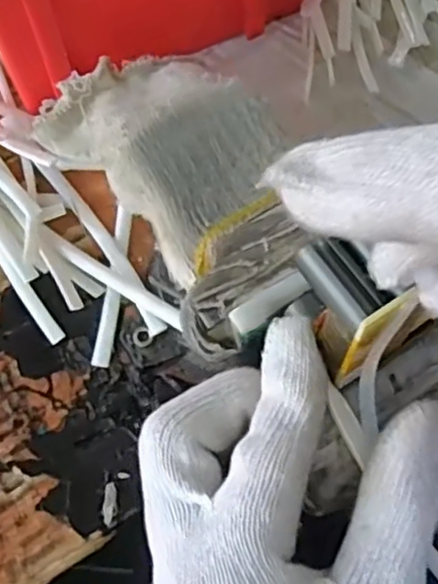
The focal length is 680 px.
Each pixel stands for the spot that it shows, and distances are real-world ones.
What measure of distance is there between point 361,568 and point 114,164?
0.203 meters

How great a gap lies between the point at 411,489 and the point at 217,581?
65 mm

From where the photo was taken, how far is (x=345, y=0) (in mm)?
461

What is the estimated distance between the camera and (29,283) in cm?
39.0

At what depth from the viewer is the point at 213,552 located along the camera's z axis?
213 millimetres

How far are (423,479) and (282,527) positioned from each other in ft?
0.154

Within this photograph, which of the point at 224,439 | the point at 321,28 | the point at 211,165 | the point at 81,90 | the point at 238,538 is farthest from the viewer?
the point at 321,28

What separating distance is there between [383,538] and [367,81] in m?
0.320

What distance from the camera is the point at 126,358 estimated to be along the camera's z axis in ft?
1.262

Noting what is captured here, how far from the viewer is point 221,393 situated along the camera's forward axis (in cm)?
24.5

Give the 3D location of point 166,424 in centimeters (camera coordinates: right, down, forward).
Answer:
(-1.8, 4.4, 23.7)

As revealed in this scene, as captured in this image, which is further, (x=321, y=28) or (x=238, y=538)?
(x=321, y=28)

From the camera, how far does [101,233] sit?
408mm

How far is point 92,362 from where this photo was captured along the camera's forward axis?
38.2 cm

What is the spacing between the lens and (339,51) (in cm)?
45.4

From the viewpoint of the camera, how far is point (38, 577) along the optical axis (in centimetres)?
34.9

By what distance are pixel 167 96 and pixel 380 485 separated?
201mm

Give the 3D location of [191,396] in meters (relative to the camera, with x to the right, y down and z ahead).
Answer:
(-0.009, 0.036, 0.244)

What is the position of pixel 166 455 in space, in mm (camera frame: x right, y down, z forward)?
(-17, 54, 234)

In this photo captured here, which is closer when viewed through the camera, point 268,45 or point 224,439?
point 224,439

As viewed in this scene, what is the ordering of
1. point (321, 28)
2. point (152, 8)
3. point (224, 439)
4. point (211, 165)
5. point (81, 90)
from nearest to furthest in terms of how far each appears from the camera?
point (224, 439)
point (211, 165)
point (81, 90)
point (152, 8)
point (321, 28)

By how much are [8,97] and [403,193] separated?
0.379 metres

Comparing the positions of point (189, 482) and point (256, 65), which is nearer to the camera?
point (189, 482)
